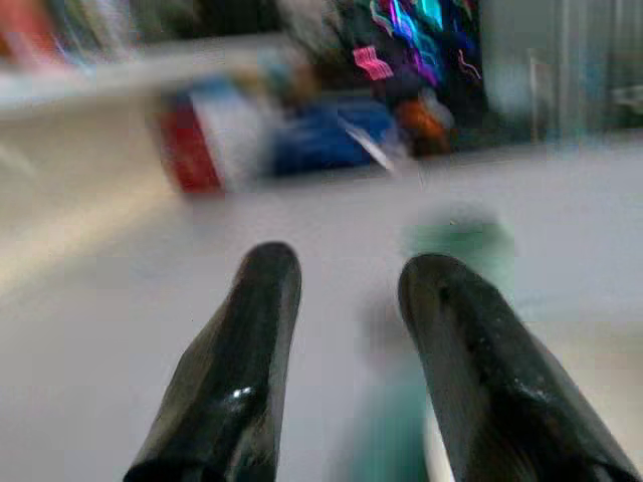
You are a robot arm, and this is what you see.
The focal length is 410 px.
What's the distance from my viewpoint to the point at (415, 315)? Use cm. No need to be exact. It's roughly 9 cm from the lens.
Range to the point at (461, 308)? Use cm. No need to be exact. Somewhere near 7 cm.
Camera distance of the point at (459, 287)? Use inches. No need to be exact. It's roughly 3 in from the lens.
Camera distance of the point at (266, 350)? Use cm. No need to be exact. It's roughly 6 cm from the lens.
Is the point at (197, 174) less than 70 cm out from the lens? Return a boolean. false
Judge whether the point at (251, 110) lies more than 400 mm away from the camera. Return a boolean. true
